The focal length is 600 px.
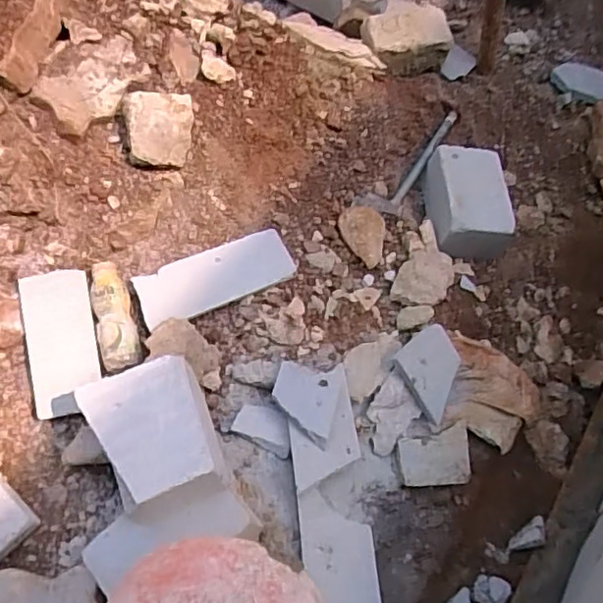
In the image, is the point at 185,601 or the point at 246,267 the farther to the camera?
the point at 246,267

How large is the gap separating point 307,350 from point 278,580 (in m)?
0.621

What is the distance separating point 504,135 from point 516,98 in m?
0.133

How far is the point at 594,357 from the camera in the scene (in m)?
1.203

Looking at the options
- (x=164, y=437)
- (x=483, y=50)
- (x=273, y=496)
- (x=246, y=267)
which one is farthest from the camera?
(x=483, y=50)

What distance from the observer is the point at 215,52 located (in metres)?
1.183

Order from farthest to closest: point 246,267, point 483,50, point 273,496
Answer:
point 483,50
point 246,267
point 273,496

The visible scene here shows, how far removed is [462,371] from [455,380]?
20mm

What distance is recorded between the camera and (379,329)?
1099mm

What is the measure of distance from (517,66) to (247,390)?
119.6 cm

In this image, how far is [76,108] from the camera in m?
1.060

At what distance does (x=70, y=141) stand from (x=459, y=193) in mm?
734

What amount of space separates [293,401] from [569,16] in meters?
1.494

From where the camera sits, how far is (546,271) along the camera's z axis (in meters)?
1.268

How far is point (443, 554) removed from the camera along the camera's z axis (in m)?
0.993

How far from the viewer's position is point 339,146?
125.2 centimetres

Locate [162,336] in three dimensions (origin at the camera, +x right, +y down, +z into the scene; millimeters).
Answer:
(-215, 54, 933)

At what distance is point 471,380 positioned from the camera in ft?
3.493

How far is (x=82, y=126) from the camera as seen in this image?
106.7 centimetres

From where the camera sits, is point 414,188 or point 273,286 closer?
point 273,286

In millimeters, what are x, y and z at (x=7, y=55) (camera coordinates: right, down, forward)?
(-483, -404, 990)

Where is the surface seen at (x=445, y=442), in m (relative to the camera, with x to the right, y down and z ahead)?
(0.236, 0.231, 0.988)

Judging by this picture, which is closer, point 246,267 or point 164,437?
point 164,437
